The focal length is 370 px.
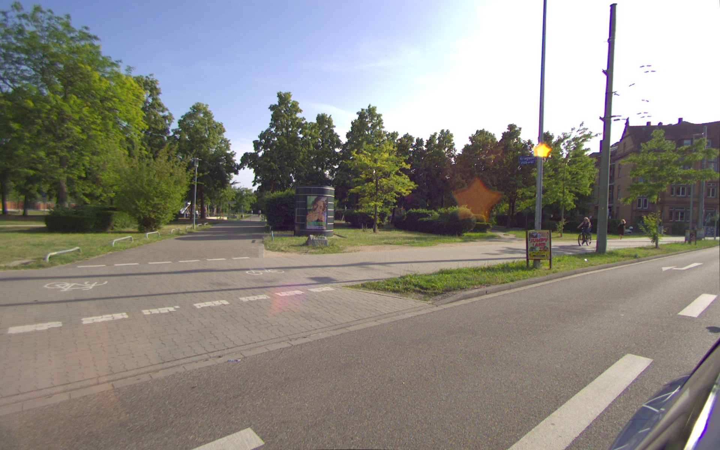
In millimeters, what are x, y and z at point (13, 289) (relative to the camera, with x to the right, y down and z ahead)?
(-5515, 1066, 6013)

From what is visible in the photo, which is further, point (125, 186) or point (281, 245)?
point (125, 186)

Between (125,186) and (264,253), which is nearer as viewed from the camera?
(264,253)

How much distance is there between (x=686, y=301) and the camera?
7076 millimetres

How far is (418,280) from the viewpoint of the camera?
8.36m

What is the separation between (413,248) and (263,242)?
6.16m

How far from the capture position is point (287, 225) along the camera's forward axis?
2511 cm

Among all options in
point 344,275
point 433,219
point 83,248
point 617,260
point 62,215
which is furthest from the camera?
point 433,219

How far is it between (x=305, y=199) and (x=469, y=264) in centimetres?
1084

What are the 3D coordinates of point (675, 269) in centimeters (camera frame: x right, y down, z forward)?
(1052, 154, 1220)

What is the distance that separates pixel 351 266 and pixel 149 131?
39.1m

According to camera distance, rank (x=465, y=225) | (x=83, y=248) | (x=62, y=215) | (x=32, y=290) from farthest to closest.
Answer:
(x=465, y=225) → (x=62, y=215) → (x=83, y=248) → (x=32, y=290)

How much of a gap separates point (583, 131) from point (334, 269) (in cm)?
2853

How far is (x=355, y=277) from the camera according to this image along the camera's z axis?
8.43 meters

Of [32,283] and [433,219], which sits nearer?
[32,283]

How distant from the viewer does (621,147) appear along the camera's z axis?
66342 millimetres

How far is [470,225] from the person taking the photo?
2767 cm

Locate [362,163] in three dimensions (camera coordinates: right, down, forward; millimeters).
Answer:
(541, -3987, 26874)

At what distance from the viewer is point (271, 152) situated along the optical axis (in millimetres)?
40929

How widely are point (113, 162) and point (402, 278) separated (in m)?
18.3

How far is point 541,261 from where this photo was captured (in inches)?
449

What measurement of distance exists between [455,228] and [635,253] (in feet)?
41.3

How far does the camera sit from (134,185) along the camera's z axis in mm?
20271
